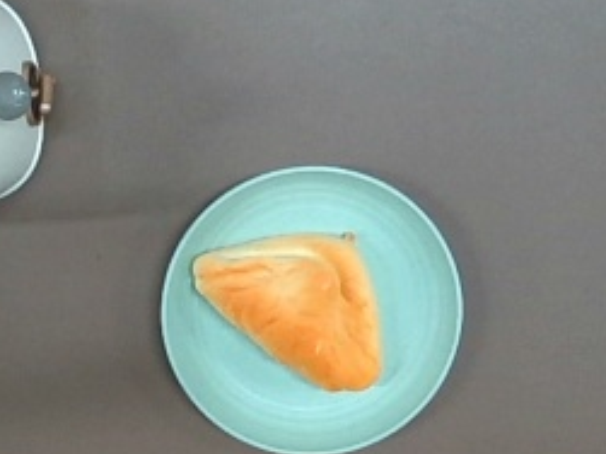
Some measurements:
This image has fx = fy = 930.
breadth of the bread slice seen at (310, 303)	4 inches.
